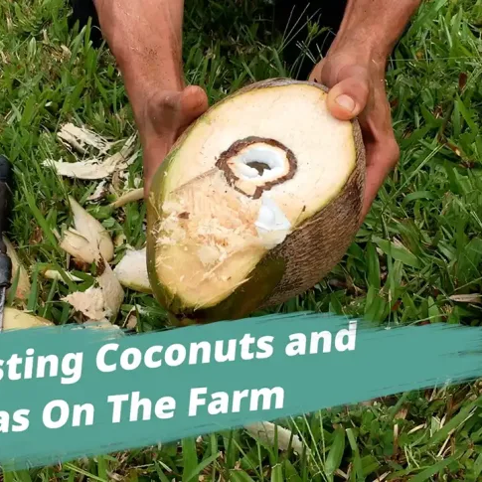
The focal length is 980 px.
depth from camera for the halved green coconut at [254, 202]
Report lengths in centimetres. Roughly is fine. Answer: 72 cm
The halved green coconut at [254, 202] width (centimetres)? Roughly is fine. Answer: 20 cm
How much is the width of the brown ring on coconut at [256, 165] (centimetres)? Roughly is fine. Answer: 6 cm
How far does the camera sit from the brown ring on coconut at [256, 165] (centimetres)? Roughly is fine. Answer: 74 cm
